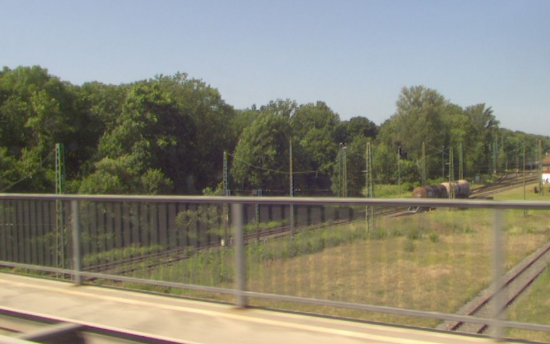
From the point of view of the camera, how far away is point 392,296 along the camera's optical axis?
4434 centimetres

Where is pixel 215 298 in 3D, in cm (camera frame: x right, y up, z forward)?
(-426, -875, 4566)

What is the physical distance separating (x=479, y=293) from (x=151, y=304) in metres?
23.6

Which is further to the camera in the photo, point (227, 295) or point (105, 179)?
point (105, 179)

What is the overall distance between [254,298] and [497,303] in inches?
667

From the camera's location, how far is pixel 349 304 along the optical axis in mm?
42605

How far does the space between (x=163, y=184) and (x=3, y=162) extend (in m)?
18.9

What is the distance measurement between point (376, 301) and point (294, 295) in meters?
6.41

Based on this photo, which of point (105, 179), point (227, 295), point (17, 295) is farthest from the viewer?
point (105, 179)

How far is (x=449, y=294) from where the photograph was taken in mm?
45276

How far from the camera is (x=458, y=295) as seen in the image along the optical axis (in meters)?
45.1

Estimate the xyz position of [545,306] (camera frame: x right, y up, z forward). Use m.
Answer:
(17.15, -8.17, 39.89)

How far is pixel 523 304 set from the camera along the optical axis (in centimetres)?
4161

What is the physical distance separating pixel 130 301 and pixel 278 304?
1010 cm

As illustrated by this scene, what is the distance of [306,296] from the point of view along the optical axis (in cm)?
4547

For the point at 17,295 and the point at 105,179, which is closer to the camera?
the point at 17,295

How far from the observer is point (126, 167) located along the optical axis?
2971 inches

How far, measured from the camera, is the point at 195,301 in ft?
147

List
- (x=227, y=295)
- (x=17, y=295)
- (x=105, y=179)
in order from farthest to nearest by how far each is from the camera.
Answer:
(x=105, y=179), (x=227, y=295), (x=17, y=295)

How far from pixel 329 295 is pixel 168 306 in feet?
37.6

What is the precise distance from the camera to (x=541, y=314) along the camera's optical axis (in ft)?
127

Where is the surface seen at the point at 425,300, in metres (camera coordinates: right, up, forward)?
(10.22, -8.44, 43.01)
